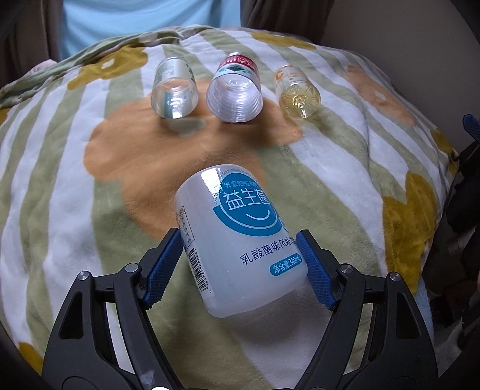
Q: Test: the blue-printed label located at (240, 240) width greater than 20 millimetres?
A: Yes
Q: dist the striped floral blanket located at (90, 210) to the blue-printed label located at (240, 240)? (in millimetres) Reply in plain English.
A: The blue-printed label located at (240, 240) lies at a distance from the striped floral blanket located at (90, 210) of about 151 millimetres.
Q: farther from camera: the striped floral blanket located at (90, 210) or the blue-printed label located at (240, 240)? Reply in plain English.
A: Measured from the camera, the farther of the striped floral blanket located at (90, 210) and the blue-printed label located at (240, 240) is the striped floral blanket.
